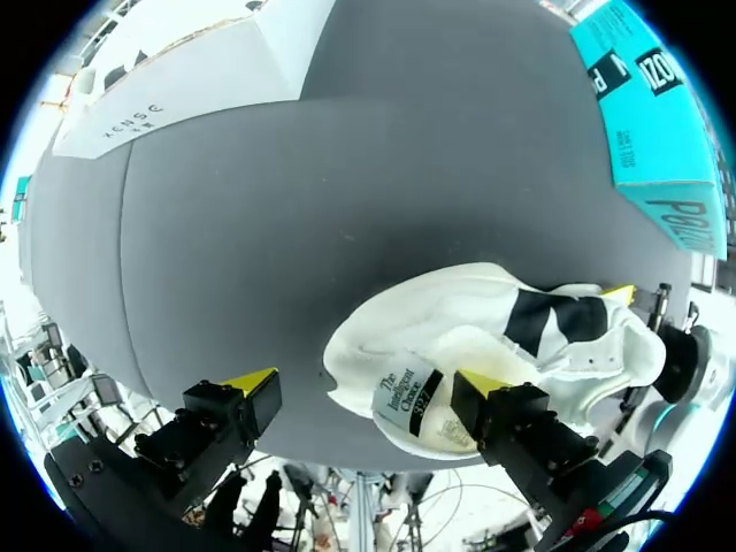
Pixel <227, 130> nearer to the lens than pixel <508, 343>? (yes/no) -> no
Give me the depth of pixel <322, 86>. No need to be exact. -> 146 mm
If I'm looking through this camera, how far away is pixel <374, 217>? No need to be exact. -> 168 mm
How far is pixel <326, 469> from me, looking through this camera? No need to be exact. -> 818 mm
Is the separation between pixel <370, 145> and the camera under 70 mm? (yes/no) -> no
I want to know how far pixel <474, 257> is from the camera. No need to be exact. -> 173 mm
